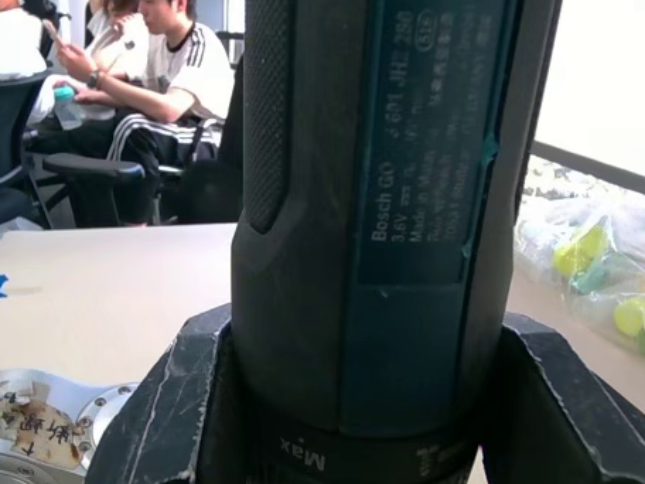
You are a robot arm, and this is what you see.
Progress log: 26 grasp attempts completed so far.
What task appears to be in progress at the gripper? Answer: Gripping a handheld power tool.
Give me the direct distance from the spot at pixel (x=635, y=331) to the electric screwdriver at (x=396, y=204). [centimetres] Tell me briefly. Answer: Best guess: 49.2 cm.
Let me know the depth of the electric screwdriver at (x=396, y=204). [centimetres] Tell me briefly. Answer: Looks like 5.8 cm.
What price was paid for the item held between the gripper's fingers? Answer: The photo cannot show that.
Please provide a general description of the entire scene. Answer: A dark Bosch tool is held upright between black gripper fingers above a light-coloured table. A metallic object with a stained label lies at the lower left, and a clear plastic bag with yellow-green items rests on the right. In the background, people are seated on office chairs.
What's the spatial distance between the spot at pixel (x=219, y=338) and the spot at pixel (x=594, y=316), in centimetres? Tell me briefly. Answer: Just about 50.5 cm.
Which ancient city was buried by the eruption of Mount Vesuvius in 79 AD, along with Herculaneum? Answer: Pompeii.
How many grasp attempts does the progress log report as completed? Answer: The log reports 26 completed grasp attempts.
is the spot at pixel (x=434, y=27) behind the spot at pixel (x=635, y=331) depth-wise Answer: No.
